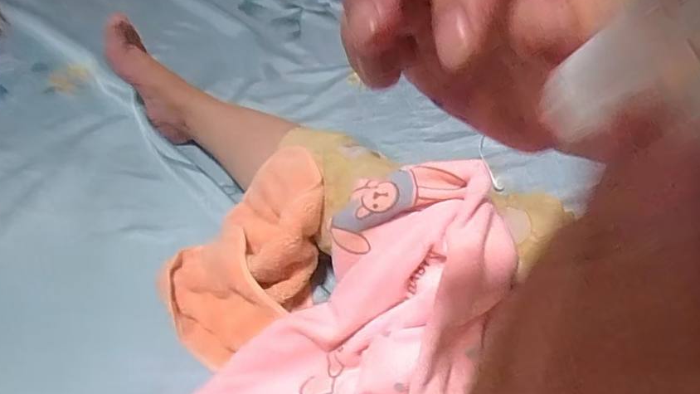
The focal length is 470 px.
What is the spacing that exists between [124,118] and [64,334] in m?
0.359

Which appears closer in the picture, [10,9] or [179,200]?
[179,200]

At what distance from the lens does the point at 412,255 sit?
423 mm

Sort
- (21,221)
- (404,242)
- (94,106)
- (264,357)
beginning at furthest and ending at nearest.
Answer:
(94,106), (21,221), (264,357), (404,242)

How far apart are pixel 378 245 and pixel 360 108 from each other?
0.376m

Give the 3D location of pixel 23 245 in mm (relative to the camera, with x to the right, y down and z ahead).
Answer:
(-436, 64, 644)

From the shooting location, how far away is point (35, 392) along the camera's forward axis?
0.533m

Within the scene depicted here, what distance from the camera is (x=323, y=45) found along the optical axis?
88.9 centimetres

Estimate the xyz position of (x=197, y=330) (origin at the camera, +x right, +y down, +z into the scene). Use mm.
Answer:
(-173, 152, 543)

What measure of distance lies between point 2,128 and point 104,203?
0.268 meters

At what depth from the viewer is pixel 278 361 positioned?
1.616ft

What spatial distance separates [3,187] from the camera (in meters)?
0.713

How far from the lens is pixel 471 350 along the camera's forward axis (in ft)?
1.211

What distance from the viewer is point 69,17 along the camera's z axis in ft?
3.368

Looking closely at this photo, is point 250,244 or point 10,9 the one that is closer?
point 250,244

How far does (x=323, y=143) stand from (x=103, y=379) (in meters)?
0.364

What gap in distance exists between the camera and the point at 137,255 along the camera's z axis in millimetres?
629

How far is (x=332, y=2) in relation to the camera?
3.177 ft

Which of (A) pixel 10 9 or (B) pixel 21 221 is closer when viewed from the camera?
(B) pixel 21 221

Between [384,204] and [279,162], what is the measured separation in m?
0.188

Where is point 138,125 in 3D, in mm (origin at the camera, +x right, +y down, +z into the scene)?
(-326, -111, 737)

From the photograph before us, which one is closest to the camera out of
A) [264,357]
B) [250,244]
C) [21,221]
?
[264,357]

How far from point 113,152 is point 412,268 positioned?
1.795 feet
